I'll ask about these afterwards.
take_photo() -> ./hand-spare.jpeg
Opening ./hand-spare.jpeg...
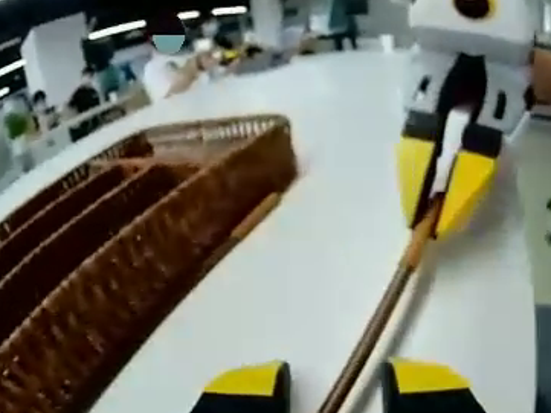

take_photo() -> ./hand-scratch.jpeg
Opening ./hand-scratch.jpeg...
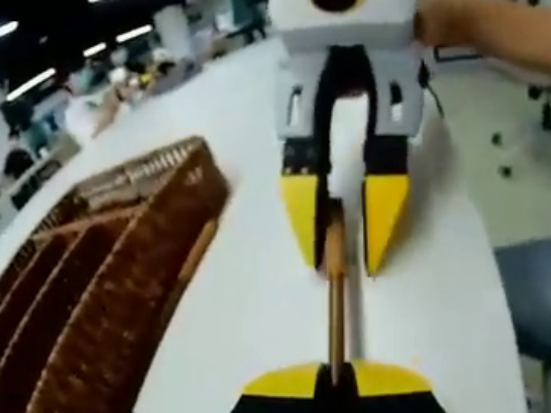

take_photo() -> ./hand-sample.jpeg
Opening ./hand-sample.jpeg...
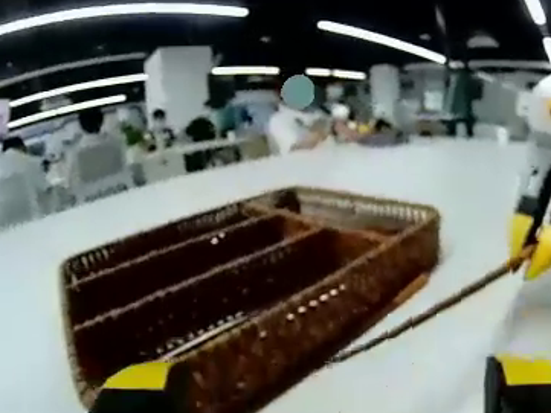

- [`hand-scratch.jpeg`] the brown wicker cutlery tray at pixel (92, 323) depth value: 14.7 centimetres
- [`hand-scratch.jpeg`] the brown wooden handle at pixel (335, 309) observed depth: 13.5 centimetres
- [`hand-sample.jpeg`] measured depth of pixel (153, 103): 402.6 centimetres
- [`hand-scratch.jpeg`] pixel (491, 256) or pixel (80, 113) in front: pixel (491, 256)
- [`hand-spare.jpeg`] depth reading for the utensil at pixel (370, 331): 11.6 centimetres
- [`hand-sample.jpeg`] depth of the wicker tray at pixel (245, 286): 26.6 centimetres
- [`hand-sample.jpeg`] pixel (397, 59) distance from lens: 468.2 centimetres
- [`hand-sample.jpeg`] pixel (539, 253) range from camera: 17.7 centimetres
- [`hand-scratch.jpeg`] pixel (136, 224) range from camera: 19.1 centimetres
